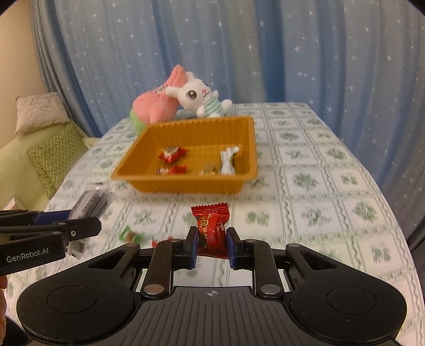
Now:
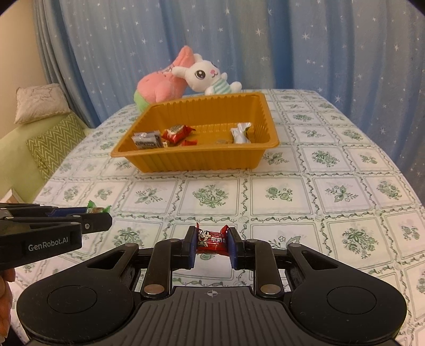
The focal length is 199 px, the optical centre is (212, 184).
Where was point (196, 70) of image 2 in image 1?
[188, 90]
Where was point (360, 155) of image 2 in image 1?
[340, 176]
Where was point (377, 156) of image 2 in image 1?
[358, 176]
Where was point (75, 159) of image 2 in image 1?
[77, 177]
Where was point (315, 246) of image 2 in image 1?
hidden
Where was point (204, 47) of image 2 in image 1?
[197, 61]
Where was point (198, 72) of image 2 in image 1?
[190, 93]
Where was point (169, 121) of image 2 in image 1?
[165, 141]
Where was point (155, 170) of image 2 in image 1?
[150, 191]
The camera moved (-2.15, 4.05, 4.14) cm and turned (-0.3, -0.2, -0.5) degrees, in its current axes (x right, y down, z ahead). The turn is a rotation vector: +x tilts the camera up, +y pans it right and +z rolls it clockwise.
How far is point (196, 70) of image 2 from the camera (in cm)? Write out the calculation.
Same point in image 1: (188, 90)
Lens distortion: too large to triangulate
Depth by eye ≈ 48.7 cm
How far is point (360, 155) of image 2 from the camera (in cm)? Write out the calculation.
Same point in image 1: (340, 176)
Lens distortion: too large to triangulate
Depth by eye ≈ 31.0 cm
